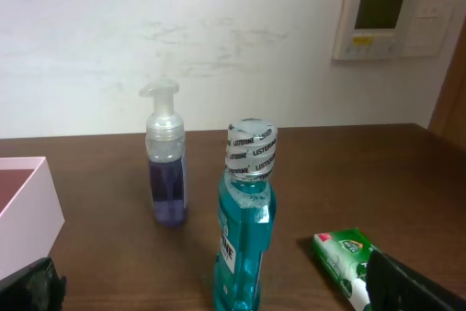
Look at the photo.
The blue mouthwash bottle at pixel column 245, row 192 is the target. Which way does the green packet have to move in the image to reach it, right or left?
left
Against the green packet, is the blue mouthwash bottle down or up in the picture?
up
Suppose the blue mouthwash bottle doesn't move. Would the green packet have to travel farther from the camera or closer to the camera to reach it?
closer
